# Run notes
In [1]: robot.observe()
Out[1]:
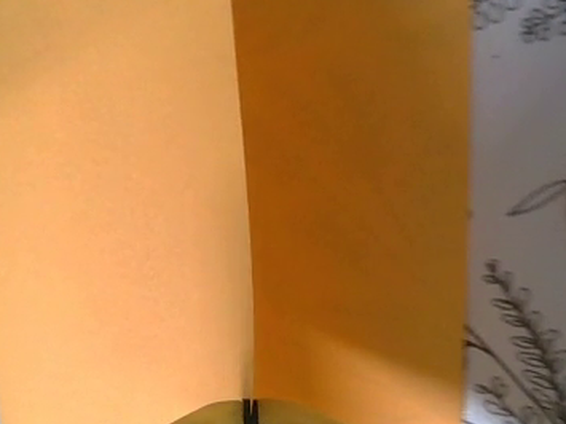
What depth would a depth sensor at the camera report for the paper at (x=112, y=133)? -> Close to 12.2 cm.
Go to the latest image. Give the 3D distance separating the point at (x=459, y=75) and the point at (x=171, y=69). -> 5.2 cm
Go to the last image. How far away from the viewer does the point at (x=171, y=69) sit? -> Roughly 11.2 cm.
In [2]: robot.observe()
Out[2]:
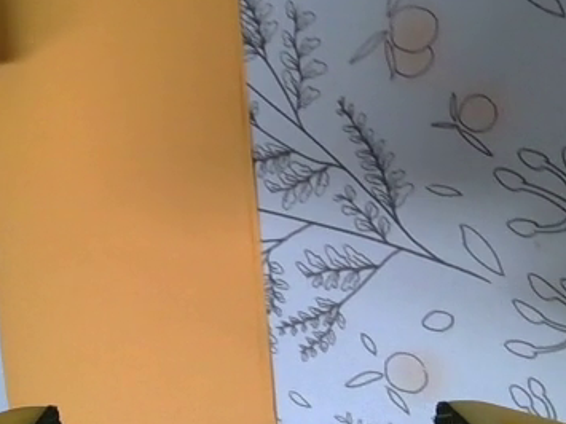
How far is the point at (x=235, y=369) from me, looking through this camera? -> 15.4 cm or so.
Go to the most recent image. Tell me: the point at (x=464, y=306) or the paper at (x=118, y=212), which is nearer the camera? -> The point at (x=464, y=306) is nearer the lens.
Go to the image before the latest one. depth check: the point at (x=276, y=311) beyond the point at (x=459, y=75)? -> Yes.
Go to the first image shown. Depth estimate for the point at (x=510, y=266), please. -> Estimated at 9.0 cm.
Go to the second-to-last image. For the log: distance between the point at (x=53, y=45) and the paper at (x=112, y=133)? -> The distance is about 2.4 cm.
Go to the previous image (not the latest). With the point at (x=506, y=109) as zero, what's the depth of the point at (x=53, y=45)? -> It's 4.1 cm deeper.
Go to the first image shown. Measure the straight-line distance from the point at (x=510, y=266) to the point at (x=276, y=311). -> Somewhere around 4.5 cm.
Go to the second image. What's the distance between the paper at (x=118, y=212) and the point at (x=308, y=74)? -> 6.5 cm or so.
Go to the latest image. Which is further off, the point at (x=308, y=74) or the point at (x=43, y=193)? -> The point at (x=43, y=193) is further.
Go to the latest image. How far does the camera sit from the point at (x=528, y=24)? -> The depth is 11.1 cm.
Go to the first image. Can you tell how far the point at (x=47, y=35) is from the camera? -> Close to 12.6 cm.
